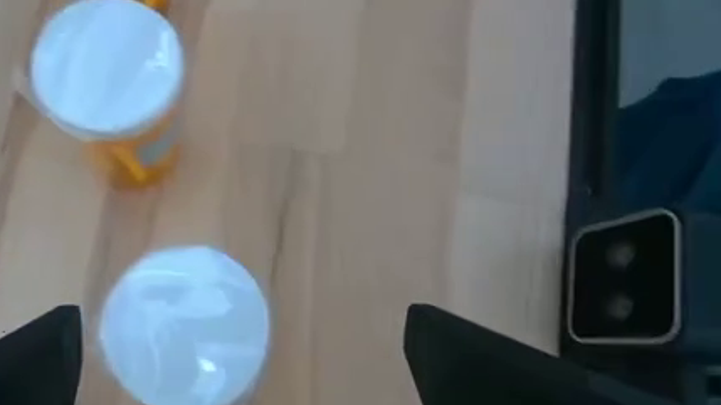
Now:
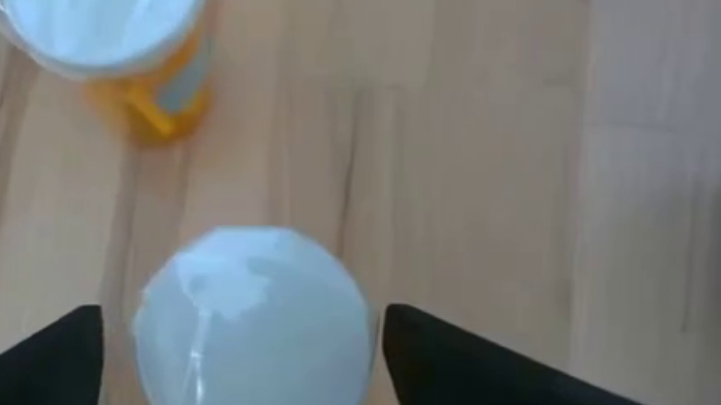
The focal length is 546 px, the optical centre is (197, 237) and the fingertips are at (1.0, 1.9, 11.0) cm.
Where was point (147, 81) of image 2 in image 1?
[134, 144]
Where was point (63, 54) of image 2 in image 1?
[75, 120]
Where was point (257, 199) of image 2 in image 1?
[210, 235]
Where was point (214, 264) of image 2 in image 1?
[163, 276]
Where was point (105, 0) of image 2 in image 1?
[108, 82]
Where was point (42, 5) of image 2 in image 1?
[62, 82]
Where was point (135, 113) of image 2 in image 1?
[120, 166]
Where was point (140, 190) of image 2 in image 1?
[116, 224]
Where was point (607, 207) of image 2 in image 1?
[472, 258]
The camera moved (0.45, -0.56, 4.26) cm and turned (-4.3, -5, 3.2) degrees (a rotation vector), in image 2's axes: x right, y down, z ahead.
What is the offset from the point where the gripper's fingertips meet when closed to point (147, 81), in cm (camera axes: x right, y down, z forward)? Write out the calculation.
Same point in image 1: (134, 144)
Lens distortion: small
Corrected for the turn = (134, 144) rotated by (4.3, 5, -3.2) degrees = (175, 104)
Disparity in x = 175 − 147 = 28 px
Pixels from centre = 175 − 197 = -22 px
Depth = (focal length × move right − pixels from centre × move ahead) / disparity = (546 × 0.45 − (-22) × 4.26) / 28 = (245.7 − (-93.72)) / 28 = 339.42 / 28 = 12.1 cm
Right of the camera = (x − centre x) × depth / focal length = (147 − 197) × 12.1 / 546 = -1.1 cm
Down from the camera = (y − centre y) × depth / focal length = (81 − 237) × 12.1 / 546 = -3.5 cm
From the fingertips = (right, down, depth) − fingertips = (-1.1, -3.5, 12.1) − (1.0, 1.9, 11.0) = (-2.1, -5.4, 1.1) cm
Is that point where the fingertips would close? no
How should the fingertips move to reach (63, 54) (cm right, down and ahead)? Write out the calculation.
Same point in image 1: (75, 120)
Lens distortion: small
Corrected for the turn = (75, 120) rotated by (4.3, 5, -3.2) degrees = (115, 84)
Disparity in x = 115 − 63 = 52 px
Pixels from centre = 115 − 197 = -82 px
Depth = (focal length × move right − pixels from centre × move ahead) / disparity = (546 × 0.45 − (-82) × 4.26) / 52 = (245.7 − (-349.32)) / 52 = 595.02 / 52 = 11.4 cm
Right of the camera = (x − centre x) × depth / focal length = (63 − 197) × 11.4 / 546 = -2.8 cm
Down from the camera = (y − centre y) × depth / focal length = (54 − 237) × 11.4 / 546 = -3.8 cm
From the fingertips = (right, down, depth) − fingertips = (-2.8, -3.8, 11.4) − (1.0, 1.9, 11.0) = (-3.8, -5.7, 0.4) cm
Is that point where the fingertips would close? no
